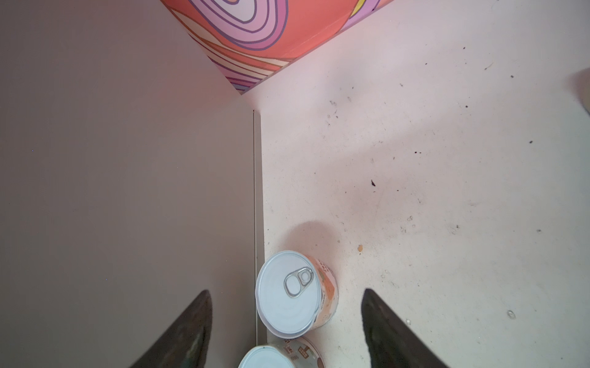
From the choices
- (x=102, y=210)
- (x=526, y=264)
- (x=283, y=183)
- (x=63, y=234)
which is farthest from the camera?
(x=283, y=183)

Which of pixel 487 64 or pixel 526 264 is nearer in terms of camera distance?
pixel 526 264

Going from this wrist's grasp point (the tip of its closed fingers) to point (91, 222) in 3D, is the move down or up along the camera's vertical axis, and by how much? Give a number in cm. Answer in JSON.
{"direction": "up", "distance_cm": 2.5}

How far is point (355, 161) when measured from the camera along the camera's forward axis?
0.962ft

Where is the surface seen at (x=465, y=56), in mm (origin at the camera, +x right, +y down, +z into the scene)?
(239, -156, 270)

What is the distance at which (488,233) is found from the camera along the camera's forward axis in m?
0.197

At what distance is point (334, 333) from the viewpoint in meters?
0.229

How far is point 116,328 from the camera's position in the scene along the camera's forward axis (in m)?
0.140

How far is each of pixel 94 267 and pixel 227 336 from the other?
0.147 meters

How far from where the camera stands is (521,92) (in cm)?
22.6

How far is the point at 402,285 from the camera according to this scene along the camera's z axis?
215 millimetres

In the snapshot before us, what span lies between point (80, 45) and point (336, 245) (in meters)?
0.308

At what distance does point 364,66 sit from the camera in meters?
0.348

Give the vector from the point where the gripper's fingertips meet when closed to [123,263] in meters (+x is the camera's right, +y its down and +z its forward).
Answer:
(-0.117, 0.005, 0.060)

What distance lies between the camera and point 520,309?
0.560 ft

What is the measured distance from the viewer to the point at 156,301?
0.549 feet

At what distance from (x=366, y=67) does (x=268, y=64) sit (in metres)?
0.242

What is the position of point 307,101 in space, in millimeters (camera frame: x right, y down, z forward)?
(46, -143, 386)

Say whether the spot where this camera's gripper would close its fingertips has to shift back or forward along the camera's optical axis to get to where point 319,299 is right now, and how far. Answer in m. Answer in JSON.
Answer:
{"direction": "forward", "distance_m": 0.100}

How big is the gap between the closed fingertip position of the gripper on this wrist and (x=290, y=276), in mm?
128

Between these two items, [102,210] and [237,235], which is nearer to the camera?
[102,210]

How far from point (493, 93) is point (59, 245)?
0.417 meters

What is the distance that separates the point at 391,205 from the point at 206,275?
223 millimetres

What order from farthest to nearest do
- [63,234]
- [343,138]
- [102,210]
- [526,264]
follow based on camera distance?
[343,138]
[526,264]
[102,210]
[63,234]

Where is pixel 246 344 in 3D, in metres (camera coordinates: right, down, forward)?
(-0.043, 0.177, 0.241)

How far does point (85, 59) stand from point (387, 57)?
379 mm

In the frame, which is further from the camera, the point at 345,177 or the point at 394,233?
the point at 345,177
